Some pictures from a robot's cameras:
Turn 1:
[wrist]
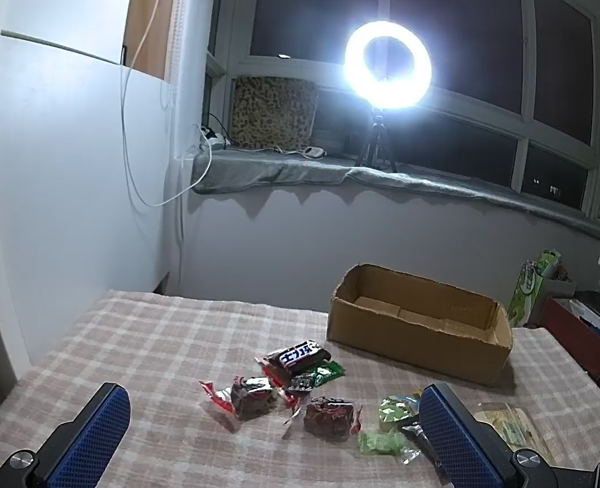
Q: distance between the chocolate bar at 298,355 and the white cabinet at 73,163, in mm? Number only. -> 405
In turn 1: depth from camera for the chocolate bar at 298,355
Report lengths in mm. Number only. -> 395
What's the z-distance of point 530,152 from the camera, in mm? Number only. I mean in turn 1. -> 1632
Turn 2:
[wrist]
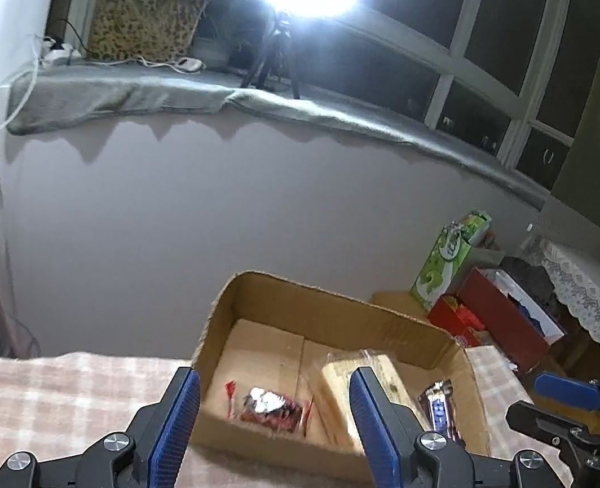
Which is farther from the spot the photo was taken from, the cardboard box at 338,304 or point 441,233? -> point 441,233
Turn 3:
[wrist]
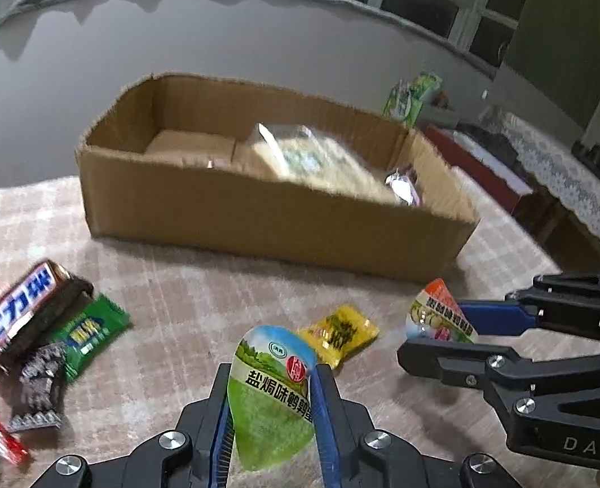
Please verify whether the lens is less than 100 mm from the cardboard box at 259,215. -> No.
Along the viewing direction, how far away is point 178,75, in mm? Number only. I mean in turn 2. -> 655
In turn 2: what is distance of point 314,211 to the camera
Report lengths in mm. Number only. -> 754
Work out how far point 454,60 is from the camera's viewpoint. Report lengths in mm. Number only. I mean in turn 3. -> 880
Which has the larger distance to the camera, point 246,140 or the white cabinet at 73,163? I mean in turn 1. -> point 246,140
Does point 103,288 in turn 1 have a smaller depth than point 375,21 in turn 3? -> Yes.
